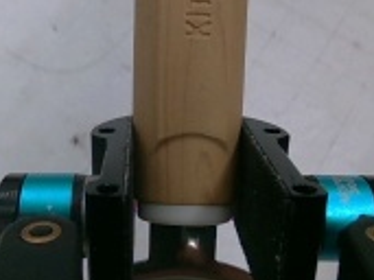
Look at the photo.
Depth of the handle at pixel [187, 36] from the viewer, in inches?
3.7 in or so.
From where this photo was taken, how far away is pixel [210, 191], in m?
Roughly 0.102 m from the viewpoint.
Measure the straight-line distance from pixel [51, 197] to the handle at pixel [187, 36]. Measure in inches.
roughly 1.6 in
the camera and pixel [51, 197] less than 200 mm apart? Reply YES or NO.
YES
